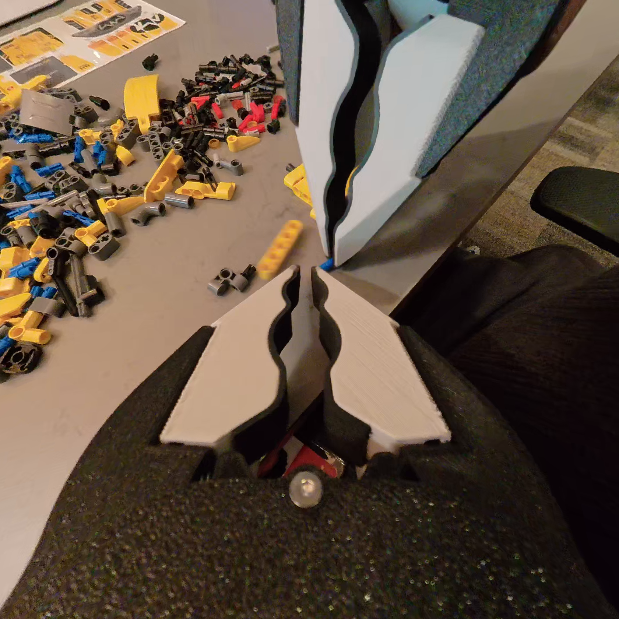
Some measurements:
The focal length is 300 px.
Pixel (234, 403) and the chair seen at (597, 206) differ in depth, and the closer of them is pixel (234, 403).
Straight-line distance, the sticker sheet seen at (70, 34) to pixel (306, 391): 421 millimeters.
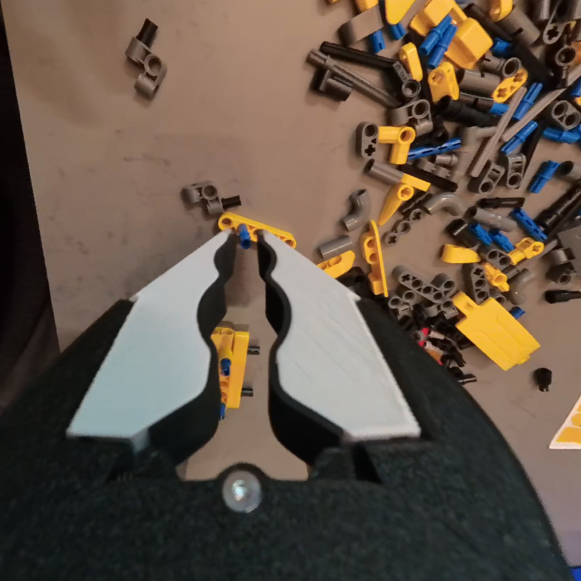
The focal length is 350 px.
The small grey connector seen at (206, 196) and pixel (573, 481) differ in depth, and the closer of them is the small grey connector seen at (206, 196).
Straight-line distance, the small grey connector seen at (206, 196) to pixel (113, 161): 44 millimeters.
